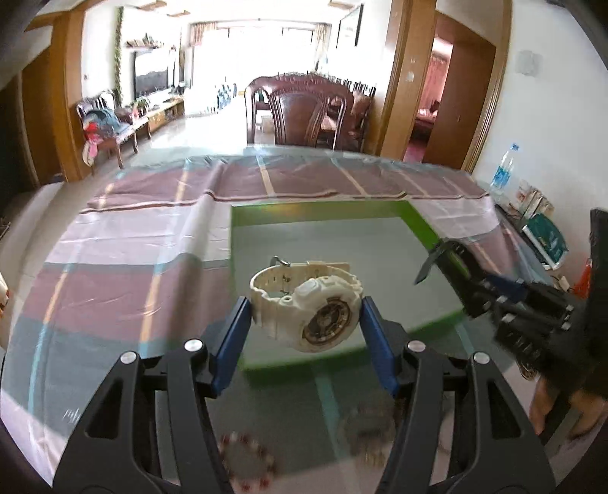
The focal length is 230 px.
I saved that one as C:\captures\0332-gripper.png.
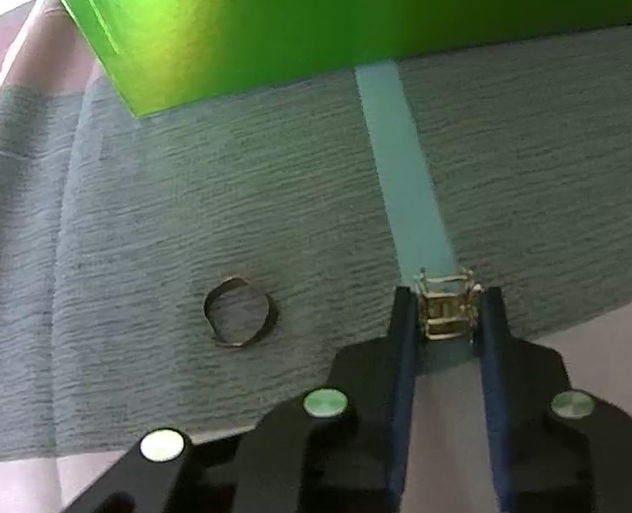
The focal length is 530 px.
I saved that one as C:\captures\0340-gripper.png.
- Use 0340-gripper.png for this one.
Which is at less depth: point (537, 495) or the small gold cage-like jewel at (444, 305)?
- Point (537, 495).
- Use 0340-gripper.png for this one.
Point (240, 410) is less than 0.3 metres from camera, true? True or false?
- True.
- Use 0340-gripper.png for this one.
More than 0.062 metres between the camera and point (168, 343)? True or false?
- True.
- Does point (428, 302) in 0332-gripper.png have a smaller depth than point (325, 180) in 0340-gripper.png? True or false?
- False.
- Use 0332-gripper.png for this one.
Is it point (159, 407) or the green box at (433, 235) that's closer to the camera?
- Point (159, 407).
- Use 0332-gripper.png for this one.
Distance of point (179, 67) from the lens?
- 3.585 metres.
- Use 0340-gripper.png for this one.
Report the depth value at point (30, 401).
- 0.151 metres.
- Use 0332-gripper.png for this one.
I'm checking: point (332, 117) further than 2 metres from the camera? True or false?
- True.
